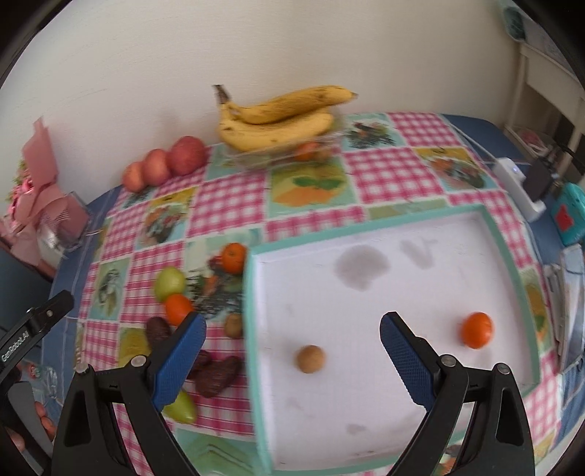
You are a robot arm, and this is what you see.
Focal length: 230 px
**Question:** Need to know the nearer one: point (193, 133) or point (243, 271).
**Answer:** That's point (243, 271).

**Question:** What is the distance between the camera and point (309, 193)? (in meters)
**Answer:** Close to 0.292m.

**Question:** Now find how far point (309, 193) is from point (181, 115). (in meters)
**Answer:** Best guess: 0.342m.

